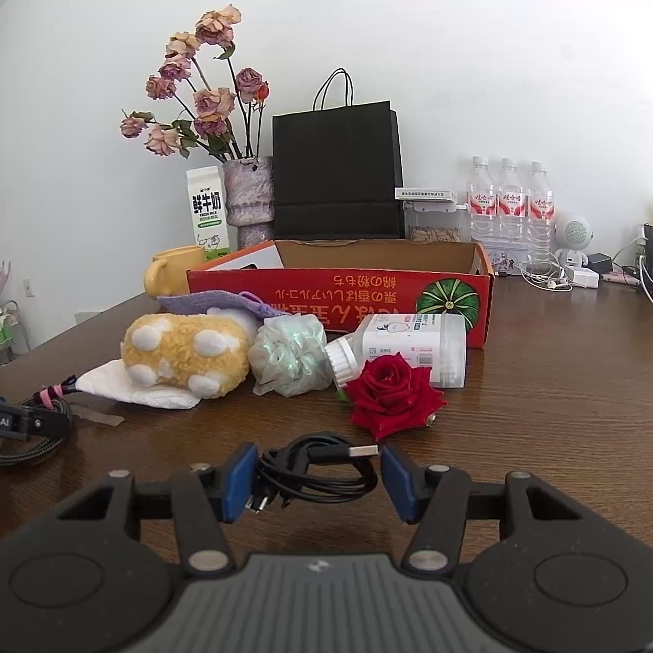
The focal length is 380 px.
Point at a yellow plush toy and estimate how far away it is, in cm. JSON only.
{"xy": [195, 352], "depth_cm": 25.3}
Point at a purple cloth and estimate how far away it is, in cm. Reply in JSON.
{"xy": [198, 302], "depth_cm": 33.2}
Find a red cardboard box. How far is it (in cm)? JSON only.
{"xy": [340, 282], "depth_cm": 34.3}
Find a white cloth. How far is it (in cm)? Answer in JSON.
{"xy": [108, 382], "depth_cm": 26.0}
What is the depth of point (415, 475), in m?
0.10
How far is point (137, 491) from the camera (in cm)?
8.5
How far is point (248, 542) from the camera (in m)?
0.16
